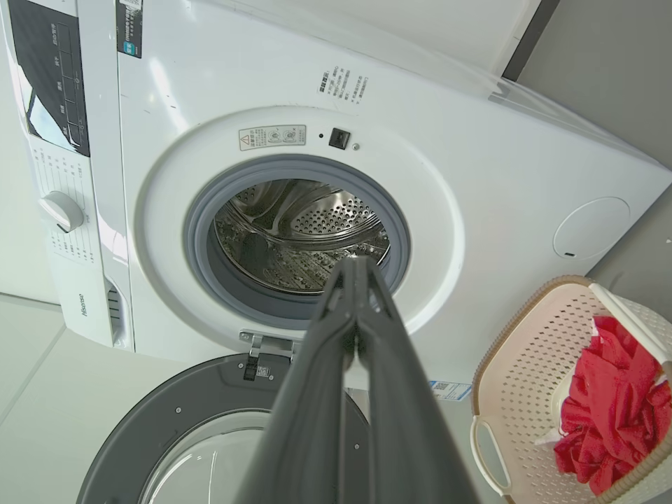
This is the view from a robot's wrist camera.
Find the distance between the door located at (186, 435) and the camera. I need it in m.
0.547 metres.
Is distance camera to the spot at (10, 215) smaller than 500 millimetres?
No.
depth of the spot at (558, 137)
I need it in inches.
15.8 inches.
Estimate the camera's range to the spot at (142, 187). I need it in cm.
44.6 centimetres.
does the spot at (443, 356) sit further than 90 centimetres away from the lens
No.
